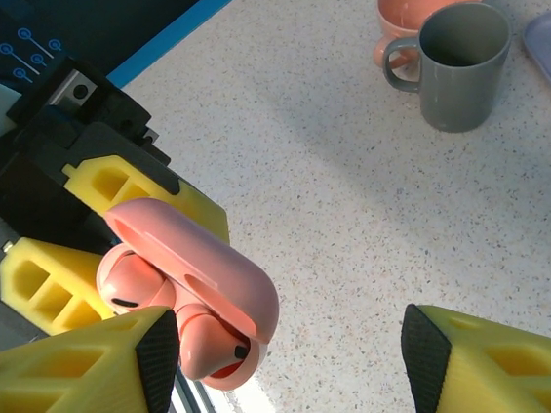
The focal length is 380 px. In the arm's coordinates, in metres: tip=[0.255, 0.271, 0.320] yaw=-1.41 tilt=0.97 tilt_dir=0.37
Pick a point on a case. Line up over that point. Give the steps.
Case: at (200, 276)
Where the gripper would land: (387, 363)
Error right in the picture ≈ -0.021 m
Error up in the picture ≈ 0.012 m
Picture right, in the arm's axes = (cos(yaw), sin(yaw)) = (cos(-1.41), sin(-1.41)) = (0.160, -0.987)
Picture up, in the arm's axes = (-sin(yaw), cos(yaw)) = (0.987, 0.160)
Move = error right × picture right + error up × picture up = -0.021 × (0.160, -0.987) + 0.012 × (0.987, 0.160) = (0.008, 0.023) m
Goal = tip + move = (0.255, 0.271) + (0.008, 0.023) = (0.263, 0.294) m
Length of the move = √(0.008² + 0.023²) = 0.024 m
Already lined up (within 0.02 m)? 0.024 ≥ 0.02, so no
